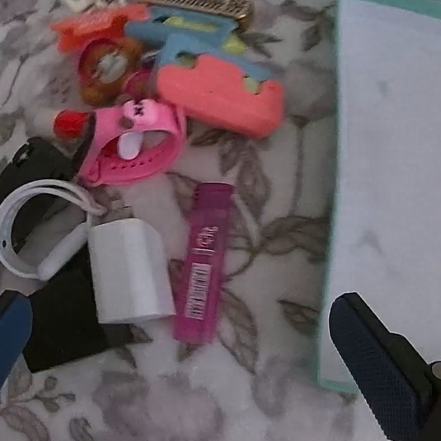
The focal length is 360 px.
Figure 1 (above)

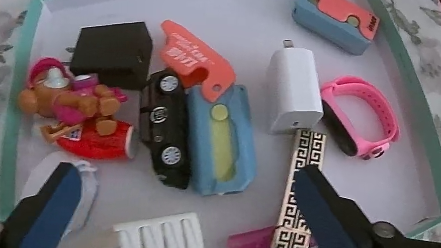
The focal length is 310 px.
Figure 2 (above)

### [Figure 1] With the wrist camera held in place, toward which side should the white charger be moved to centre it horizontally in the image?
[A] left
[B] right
B

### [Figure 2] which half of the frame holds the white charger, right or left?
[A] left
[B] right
B

